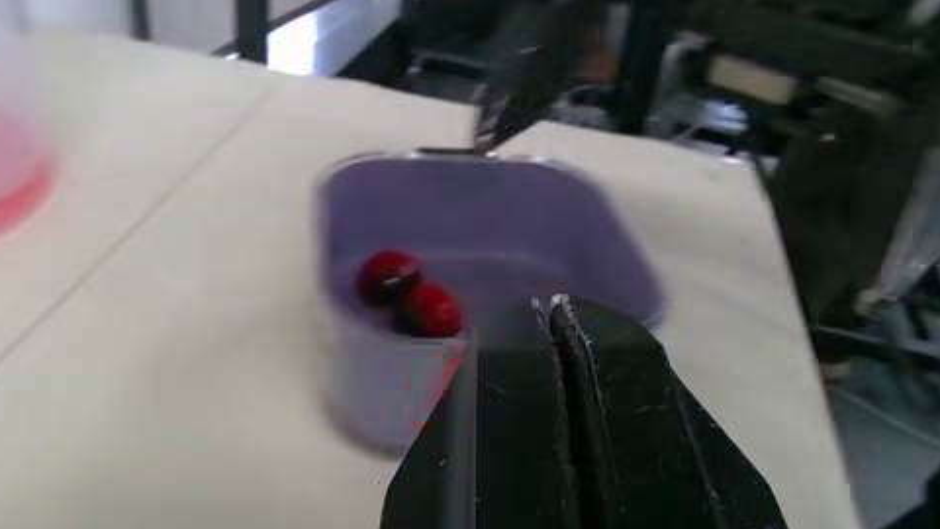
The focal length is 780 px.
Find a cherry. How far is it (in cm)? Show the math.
Position in the image: (388, 275)
Opposite edges: (364, 300), (409, 255)
Size in the image = √((409 − 364)² + (300 − 255)²) = 64 px
Physical size ≈ 3.0 cm
Depth = focal length × physical size / size in the image = 780 × 3.0 / 64 = 36.6 cm
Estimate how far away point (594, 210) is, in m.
0.382
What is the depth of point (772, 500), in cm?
6.3
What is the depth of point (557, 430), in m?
0.066
